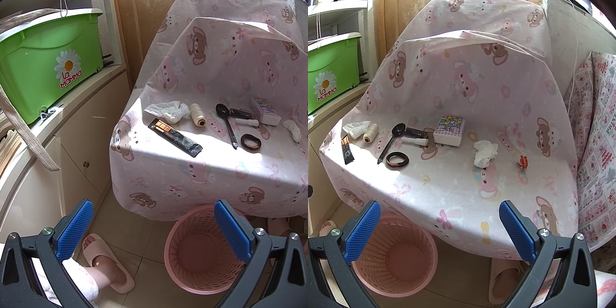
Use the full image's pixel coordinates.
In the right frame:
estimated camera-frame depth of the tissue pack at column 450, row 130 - 27.0 centimeters
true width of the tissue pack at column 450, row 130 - 5.2 centimeters
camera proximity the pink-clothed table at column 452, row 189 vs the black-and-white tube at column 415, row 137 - the pink-clothed table
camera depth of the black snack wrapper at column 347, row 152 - 26.1 centimeters
